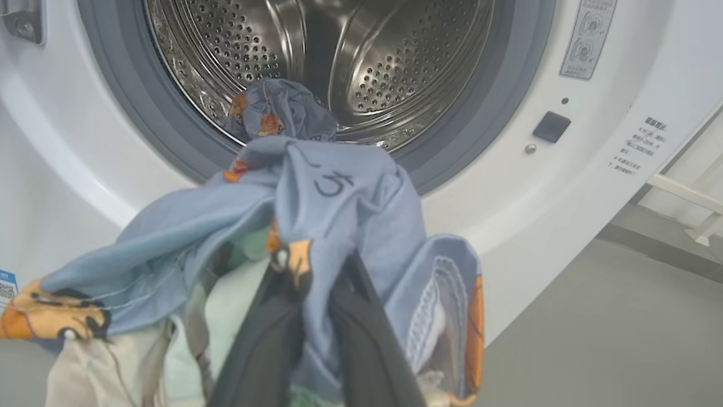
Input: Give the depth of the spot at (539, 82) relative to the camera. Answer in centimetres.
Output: 29.3
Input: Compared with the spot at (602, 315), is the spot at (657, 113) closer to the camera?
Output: yes
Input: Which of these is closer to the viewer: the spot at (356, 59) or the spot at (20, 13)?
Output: spot at (20, 13)
